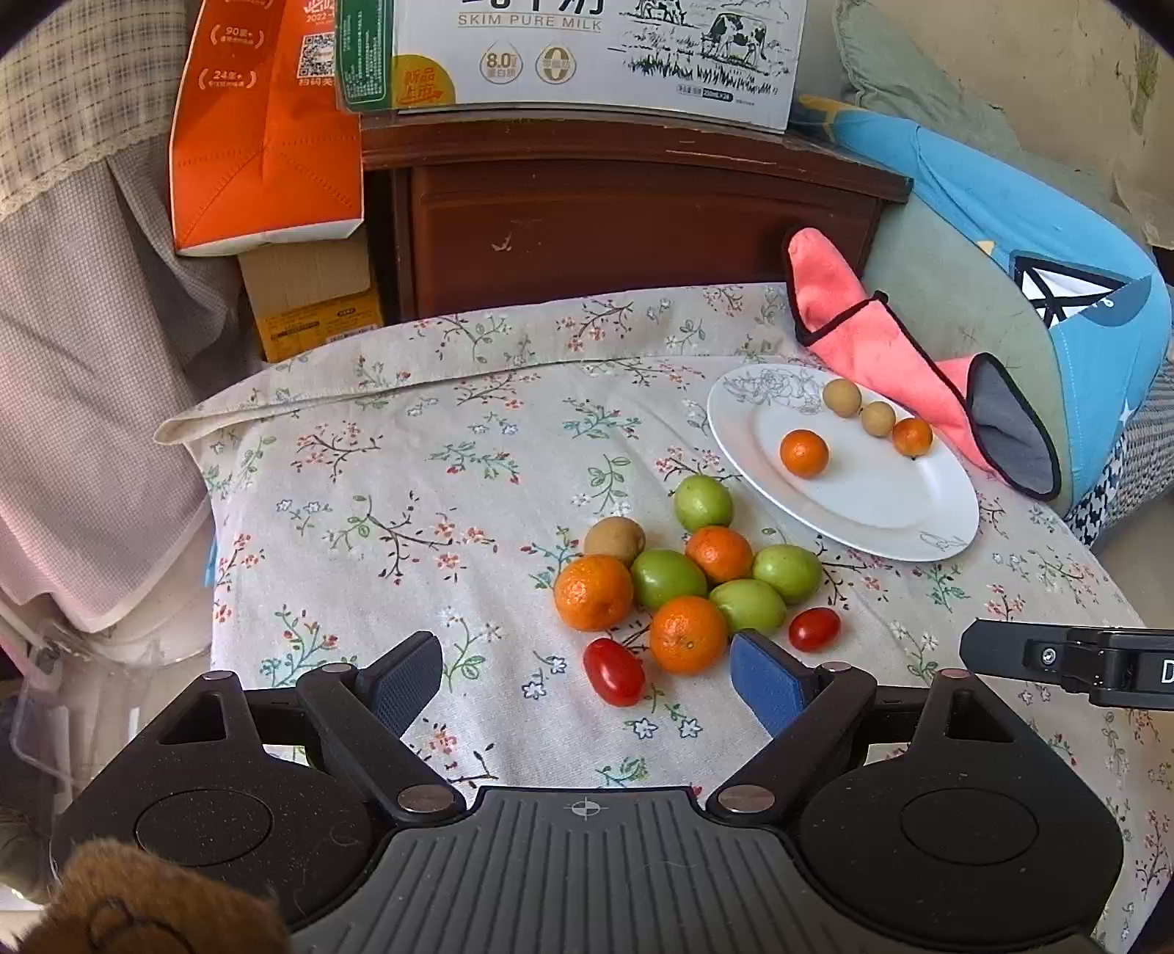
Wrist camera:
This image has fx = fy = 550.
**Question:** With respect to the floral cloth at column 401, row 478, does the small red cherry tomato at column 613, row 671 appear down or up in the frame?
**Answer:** down

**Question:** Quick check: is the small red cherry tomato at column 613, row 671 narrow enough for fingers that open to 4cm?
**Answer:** yes

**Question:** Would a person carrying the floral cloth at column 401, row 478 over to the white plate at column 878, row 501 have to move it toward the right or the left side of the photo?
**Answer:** right

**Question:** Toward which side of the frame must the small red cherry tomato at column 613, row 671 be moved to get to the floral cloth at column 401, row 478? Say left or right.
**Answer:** left

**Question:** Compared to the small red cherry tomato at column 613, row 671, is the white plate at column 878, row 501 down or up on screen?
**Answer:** up

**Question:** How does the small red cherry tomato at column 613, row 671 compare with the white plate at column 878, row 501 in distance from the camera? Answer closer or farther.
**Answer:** closer

